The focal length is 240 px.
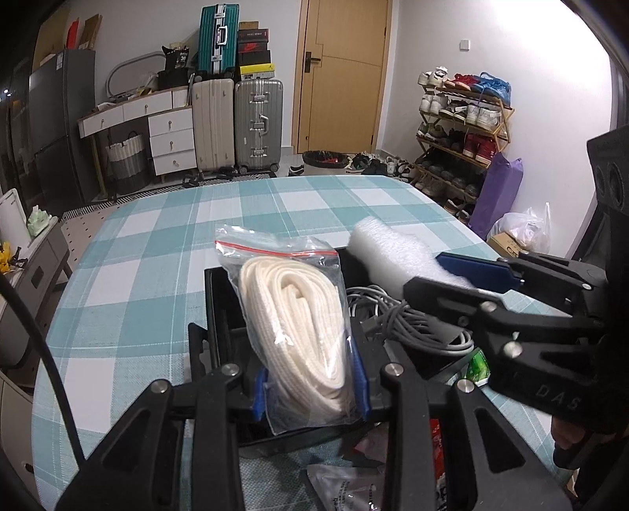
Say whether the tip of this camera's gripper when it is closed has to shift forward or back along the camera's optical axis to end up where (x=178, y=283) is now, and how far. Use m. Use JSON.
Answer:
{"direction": "forward", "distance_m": 0.111}

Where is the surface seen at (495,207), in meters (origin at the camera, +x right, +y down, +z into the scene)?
(1.015, -0.302, 1.039)

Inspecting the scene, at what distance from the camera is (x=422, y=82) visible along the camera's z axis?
1.245 meters

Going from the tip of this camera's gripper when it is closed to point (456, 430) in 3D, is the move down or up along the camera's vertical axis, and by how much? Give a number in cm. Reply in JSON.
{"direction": "down", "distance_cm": 1.7}

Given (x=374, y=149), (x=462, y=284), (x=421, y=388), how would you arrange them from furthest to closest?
(x=374, y=149), (x=462, y=284), (x=421, y=388)

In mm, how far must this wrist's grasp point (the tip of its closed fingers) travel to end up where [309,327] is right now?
38

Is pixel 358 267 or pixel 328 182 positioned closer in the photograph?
pixel 358 267

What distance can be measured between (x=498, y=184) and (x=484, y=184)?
100mm

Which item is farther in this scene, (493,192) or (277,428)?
(493,192)

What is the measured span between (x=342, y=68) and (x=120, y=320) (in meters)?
2.496

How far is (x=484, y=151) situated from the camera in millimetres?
1030

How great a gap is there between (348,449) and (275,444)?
7.6 cm

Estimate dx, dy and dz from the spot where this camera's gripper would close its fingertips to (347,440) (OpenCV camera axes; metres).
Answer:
(0.024, 0.093, 0.006)

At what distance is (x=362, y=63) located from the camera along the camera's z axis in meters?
1.742

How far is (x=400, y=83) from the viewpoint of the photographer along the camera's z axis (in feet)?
5.890

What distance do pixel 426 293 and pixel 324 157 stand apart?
1.309 metres

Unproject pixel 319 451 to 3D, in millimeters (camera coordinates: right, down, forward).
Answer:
(4, 131, 130)

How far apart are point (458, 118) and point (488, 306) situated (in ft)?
5.092

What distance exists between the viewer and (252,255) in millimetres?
122

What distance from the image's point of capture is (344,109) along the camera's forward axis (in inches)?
80.54

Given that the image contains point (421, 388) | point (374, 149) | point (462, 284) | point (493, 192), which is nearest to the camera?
point (421, 388)

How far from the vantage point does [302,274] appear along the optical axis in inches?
4.39

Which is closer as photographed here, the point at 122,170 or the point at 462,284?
the point at 462,284

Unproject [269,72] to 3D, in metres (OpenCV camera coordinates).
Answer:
(-0.326, -1.389, 1.350)

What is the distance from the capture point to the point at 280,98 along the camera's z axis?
142.1 centimetres

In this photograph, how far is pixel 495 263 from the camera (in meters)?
0.115

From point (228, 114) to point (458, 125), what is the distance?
1610 mm
